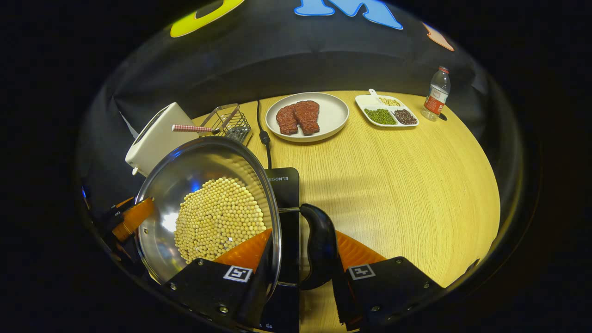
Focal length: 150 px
Q: Tell me whether the straw at column 189, row 128 is closer to the camera than the pot at column 184, row 171.
A: no
Q: how far away is the point at column 292, row 110 from the straw at column 189, row 128
A: 24.6 cm
Q: Which sits further from the lens, the point at column 324, row 237 or the point at column 245, row 200?
A: the point at column 245, row 200
Q: From the camera, how far is the point at column 292, row 110?
A: 34.8 cm
Q: Determine whether the point at column 320, row 237 is located at a distance greater than 20 cm from the camera.
A: no
Q: How much further from the camera does the point at column 354, row 179 appear to be than the point at column 257, row 256?
A: 16.4 cm
Q: How far is the point at column 315, row 160 from where the picture was taken?
A: 28.6 cm
